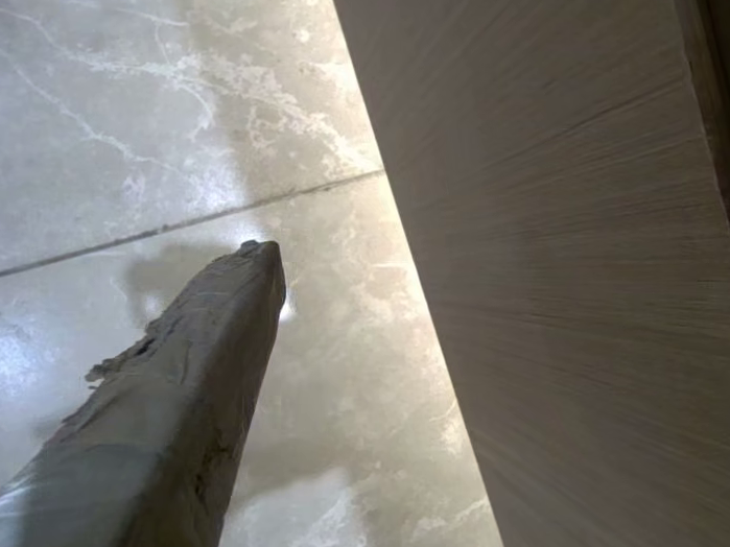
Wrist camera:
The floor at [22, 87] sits 514 millimetres from the camera.
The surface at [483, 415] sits 294 millimetres from the camera.
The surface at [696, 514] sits 143 millimetres from the camera.
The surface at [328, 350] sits 532 millimetres from the camera.
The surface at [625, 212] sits 138 millimetres from the camera.
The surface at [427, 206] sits 275 millimetres from the camera.
